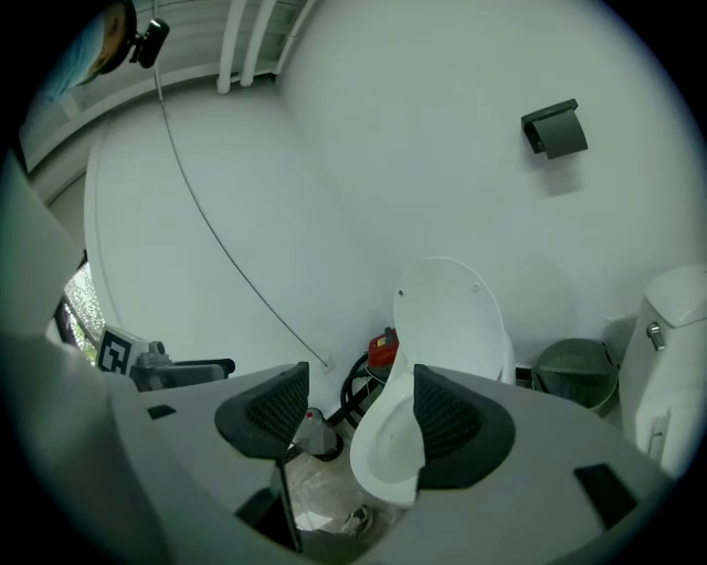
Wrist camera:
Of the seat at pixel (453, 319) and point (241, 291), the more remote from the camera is point (241, 291).
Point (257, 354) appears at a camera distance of 750mm.
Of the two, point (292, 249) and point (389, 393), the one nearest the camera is point (389, 393).
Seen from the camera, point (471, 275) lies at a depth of 371mm.
